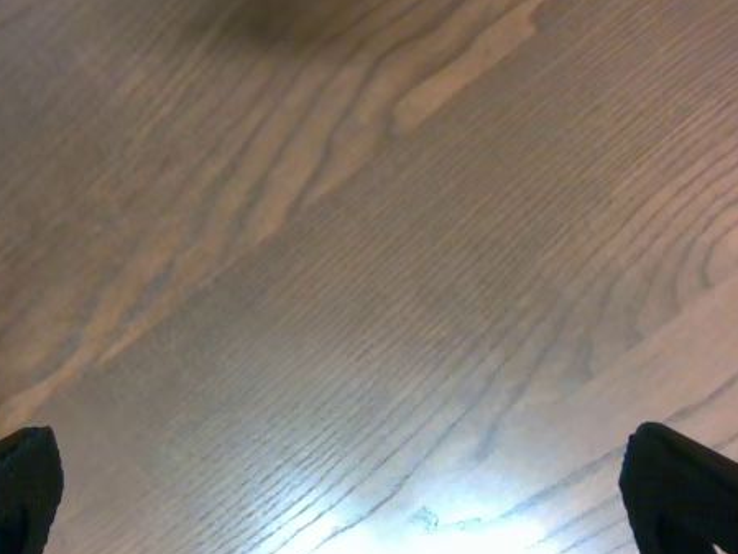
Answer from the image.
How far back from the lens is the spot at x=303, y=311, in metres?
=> Roughly 0.310 metres
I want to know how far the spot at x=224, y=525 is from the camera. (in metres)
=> Roughly 0.312 metres
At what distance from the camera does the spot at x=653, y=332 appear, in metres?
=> Roughly 0.317 metres
